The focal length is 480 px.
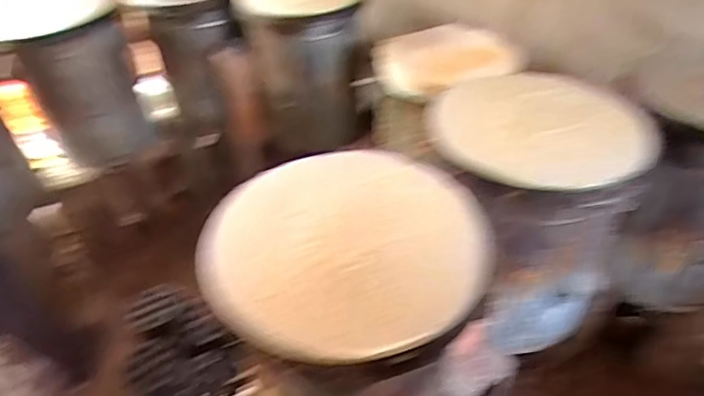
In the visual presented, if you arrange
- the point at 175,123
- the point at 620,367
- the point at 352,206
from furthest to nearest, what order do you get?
the point at 175,123, the point at 620,367, the point at 352,206

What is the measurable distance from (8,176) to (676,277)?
5.956 ft

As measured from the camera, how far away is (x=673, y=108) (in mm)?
920

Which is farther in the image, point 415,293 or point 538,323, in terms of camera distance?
point 538,323

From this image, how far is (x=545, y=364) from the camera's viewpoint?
55.26 inches

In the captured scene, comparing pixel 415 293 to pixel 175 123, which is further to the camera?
pixel 175 123

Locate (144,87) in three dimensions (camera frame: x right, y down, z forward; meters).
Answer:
(-0.899, -0.478, 2.081)

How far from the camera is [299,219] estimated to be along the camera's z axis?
0.713 metres

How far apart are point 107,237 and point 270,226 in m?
1.343

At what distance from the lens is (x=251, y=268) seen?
63.2 cm

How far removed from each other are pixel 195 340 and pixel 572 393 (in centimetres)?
111.8

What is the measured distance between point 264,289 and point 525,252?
20.45 inches

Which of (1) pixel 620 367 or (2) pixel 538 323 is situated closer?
(2) pixel 538 323

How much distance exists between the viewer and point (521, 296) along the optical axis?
0.963 meters

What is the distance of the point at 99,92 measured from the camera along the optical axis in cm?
151.7

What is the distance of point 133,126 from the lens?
1627 mm

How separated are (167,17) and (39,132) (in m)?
0.984

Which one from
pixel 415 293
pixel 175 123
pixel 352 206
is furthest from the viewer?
pixel 175 123

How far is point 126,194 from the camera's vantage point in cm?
177.0

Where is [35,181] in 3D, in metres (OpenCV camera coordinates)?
(-1.041, -0.054, 1.578)

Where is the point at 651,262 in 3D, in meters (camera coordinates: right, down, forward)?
(0.680, 0.146, 1.089)

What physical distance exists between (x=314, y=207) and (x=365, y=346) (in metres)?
0.237

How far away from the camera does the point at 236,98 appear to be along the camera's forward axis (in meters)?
1.687
